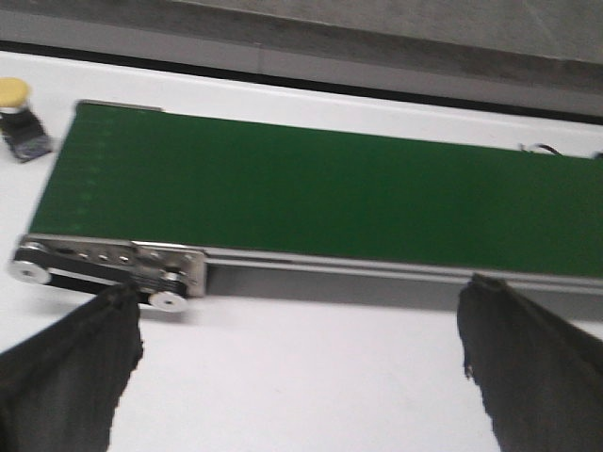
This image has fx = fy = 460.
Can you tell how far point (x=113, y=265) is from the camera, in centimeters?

35.1 centimeters

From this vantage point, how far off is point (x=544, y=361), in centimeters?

7.6 centimeters

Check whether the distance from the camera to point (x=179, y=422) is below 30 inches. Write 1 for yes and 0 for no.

1

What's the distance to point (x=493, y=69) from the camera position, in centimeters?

58.6 centimeters

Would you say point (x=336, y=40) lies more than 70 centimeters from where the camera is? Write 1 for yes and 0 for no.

0

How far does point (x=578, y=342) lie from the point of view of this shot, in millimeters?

72 millimeters

